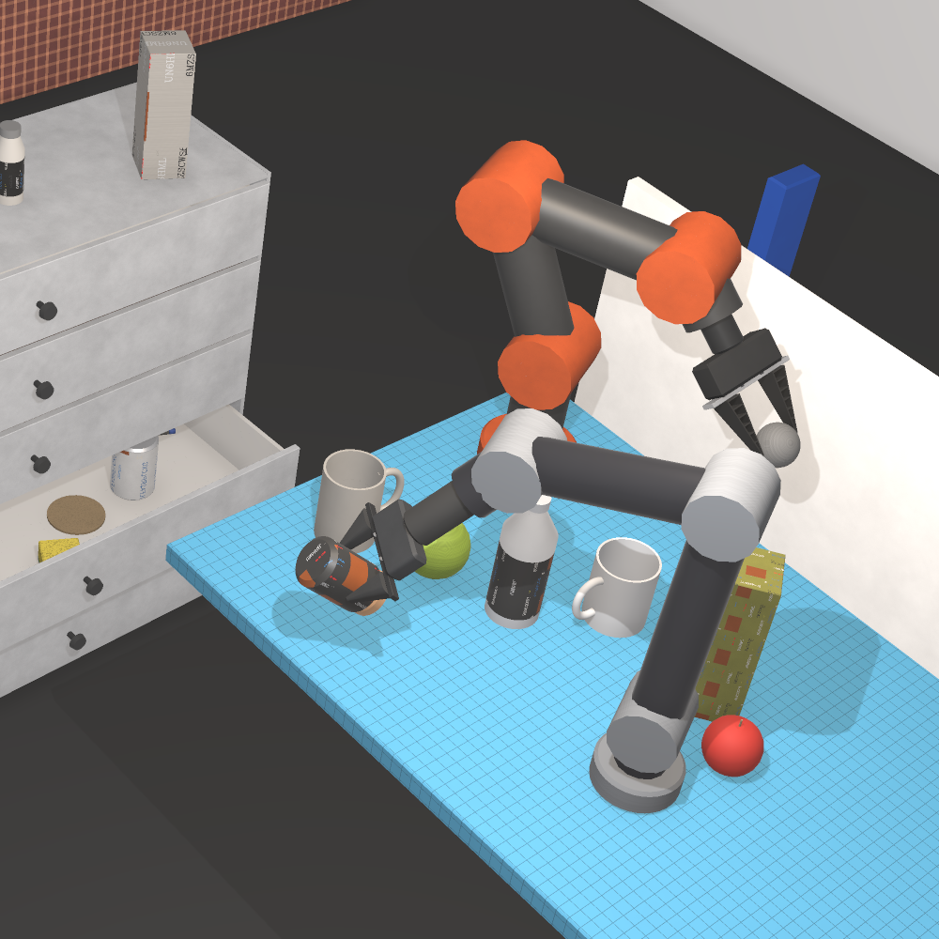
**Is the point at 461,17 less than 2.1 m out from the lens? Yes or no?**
no

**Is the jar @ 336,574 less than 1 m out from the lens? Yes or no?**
no

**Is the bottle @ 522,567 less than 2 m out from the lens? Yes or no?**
no

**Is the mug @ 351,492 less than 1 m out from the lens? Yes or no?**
no

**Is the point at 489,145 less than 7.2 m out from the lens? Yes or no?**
yes

